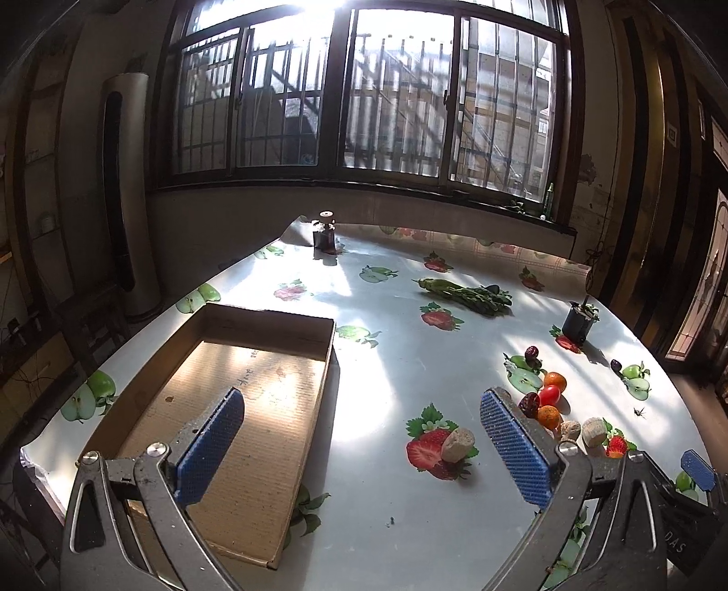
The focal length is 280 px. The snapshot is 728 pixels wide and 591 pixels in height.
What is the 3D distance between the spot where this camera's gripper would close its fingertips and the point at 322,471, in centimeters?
14.4

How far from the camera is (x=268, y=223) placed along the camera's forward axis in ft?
4.650

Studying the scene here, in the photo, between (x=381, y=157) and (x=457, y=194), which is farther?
(x=381, y=157)

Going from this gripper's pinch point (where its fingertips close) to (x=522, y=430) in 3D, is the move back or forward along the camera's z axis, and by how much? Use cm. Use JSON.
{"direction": "back", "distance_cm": 5.7}

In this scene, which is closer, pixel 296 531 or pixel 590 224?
pixel 296 531

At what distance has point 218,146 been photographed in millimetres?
1401

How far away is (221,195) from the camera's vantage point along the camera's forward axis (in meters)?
1.381

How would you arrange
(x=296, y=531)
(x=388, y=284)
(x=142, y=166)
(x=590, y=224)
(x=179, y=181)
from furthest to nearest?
(x=179, y=181)
(x=142, y=166)
(x=590, y=224)
(x=388, y=284)
(x=296, y=531)

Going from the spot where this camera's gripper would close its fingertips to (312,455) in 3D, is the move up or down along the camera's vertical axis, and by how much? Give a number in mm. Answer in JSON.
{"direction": "down", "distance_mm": 102}

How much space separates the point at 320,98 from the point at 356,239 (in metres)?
1.051

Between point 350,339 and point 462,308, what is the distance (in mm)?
234

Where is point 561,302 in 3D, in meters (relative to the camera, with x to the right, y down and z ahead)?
(0.489, -0.009, 0.563)

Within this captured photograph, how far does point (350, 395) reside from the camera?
0.982 ft

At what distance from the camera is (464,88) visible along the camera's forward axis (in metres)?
1.018

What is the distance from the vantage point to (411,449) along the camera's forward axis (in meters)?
0.241

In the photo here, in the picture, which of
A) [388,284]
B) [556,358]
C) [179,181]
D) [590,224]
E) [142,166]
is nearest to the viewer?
[556,358]

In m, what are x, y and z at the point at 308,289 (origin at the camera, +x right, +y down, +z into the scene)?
(-0.100, -0.030, 0.507)

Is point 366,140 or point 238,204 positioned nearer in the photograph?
point 366,140

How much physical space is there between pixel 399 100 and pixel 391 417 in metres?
1.462

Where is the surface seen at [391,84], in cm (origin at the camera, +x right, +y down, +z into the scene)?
(15.1, -114.2, 110.0)

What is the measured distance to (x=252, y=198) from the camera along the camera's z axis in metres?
1.368

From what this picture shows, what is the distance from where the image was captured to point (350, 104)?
3.906ft

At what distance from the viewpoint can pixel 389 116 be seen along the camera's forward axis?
47.06 inches

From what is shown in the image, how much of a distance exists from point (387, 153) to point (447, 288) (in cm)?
109.3

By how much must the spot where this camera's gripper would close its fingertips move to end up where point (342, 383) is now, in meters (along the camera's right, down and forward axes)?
(-0.023, 0.054, 0.184)

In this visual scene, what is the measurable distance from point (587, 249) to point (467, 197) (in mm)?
757

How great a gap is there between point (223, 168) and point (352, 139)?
830 millimetres
